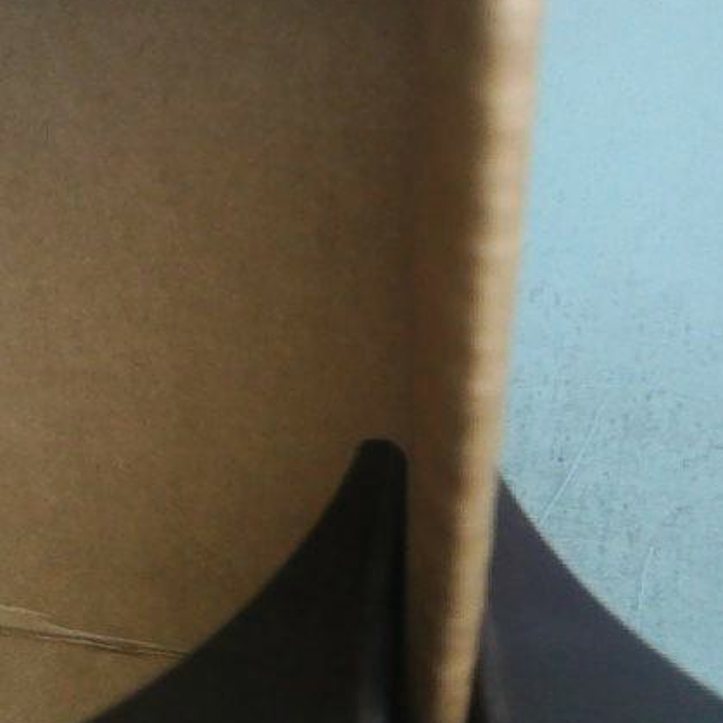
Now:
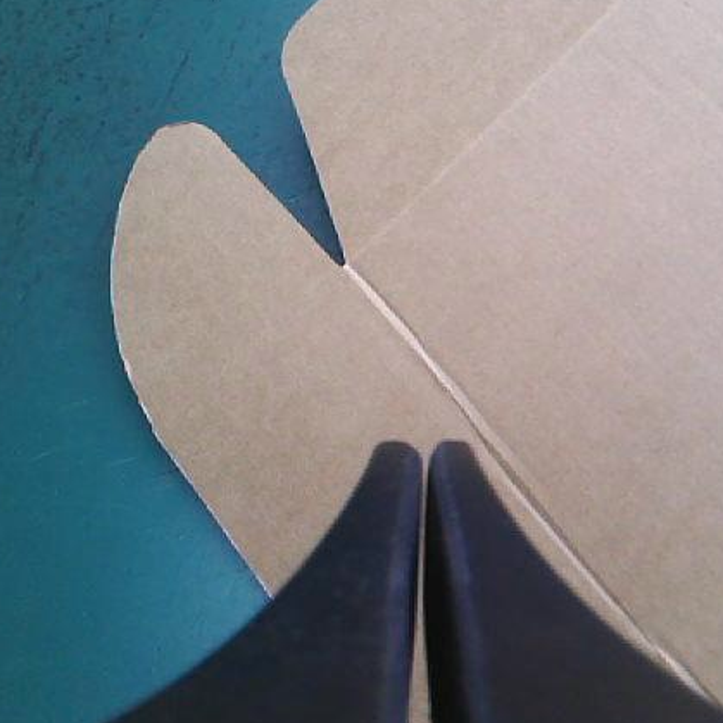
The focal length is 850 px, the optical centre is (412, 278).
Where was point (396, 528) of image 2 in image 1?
on the gripper
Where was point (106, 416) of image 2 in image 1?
out of view
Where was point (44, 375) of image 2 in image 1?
out of view
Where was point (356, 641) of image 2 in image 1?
on the gripper
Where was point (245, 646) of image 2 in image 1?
on the gripper
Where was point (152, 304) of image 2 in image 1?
out of view
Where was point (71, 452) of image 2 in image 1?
out of view
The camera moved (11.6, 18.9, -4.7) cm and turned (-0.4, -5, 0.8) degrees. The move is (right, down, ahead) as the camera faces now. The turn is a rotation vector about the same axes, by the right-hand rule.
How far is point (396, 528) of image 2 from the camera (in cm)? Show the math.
Match in image 1: it moves with the camera, so can't triangulate
Depth ≈ 9.3 cm
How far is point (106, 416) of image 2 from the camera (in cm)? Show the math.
Match in image 1: out of view, so can't triangulate
Depth ≈ 34.3 cm
